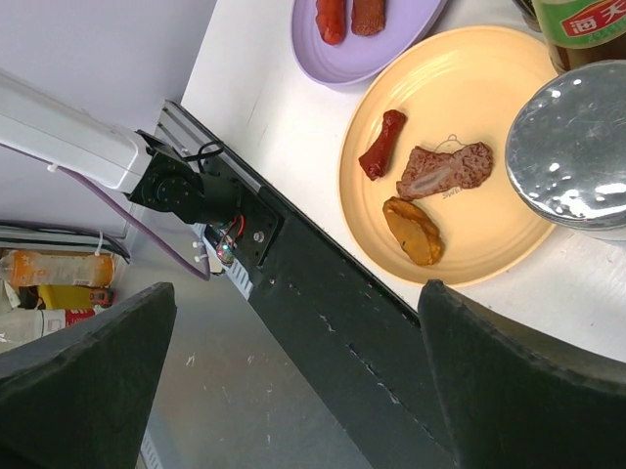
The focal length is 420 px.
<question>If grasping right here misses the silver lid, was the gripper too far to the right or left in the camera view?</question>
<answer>left</answer>
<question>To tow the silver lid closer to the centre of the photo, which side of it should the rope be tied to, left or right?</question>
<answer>left</answer>
